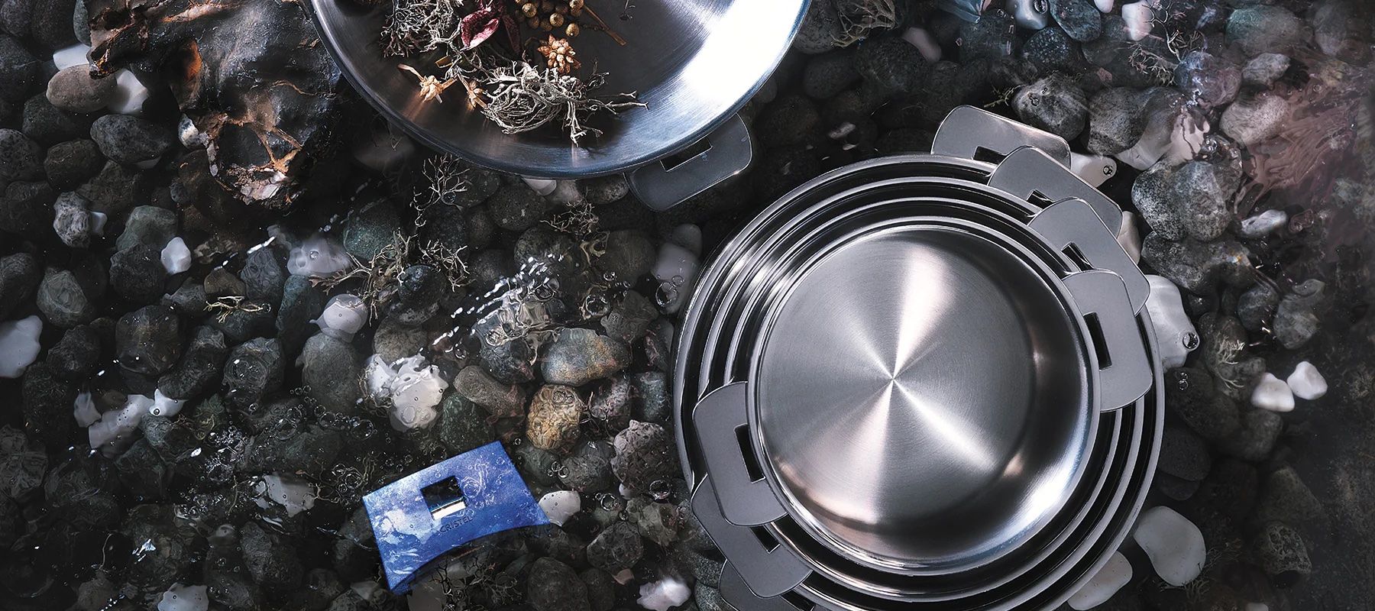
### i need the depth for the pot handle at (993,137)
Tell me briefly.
Its depth is about 47.9 centimetres.

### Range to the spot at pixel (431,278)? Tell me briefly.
Estimated at 46.6 centimetres.

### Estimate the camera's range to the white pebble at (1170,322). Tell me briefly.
It's 49.4 centimetres away.

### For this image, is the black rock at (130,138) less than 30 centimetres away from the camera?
nope

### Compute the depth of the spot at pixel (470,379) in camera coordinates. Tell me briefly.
Maybe 46.8 centimetres.

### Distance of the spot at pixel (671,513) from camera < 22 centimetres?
nope

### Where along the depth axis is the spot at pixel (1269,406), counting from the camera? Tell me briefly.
Approximately 49.7 centimetres.

